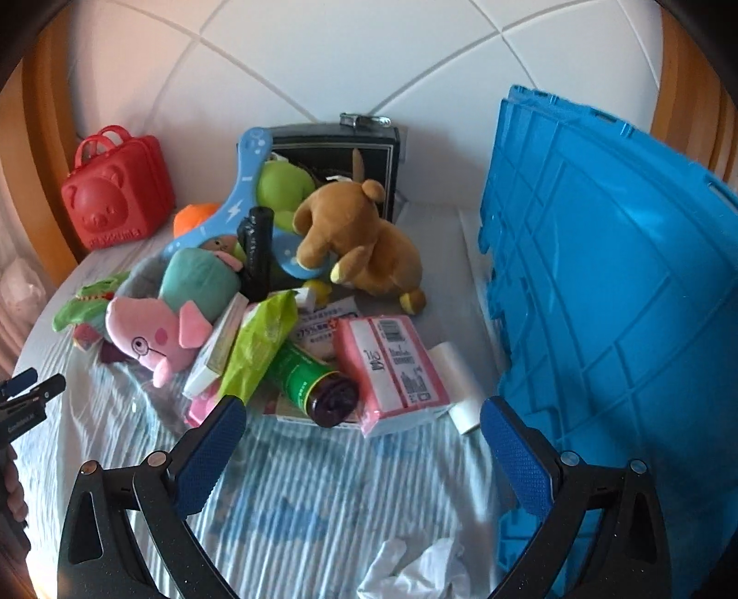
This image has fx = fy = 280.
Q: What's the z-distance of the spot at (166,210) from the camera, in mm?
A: Around 524 millimetres.
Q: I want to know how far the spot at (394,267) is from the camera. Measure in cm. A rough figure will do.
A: The depth is 34 centimetres.
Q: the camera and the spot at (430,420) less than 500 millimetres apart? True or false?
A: true
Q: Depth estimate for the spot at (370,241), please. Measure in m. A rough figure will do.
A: Close to 0.32 metres.
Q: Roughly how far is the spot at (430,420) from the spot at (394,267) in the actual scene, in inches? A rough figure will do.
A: roughly 7 inches
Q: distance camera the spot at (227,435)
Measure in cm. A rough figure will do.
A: The spot at (227,435) sits about 9 centimetres away.
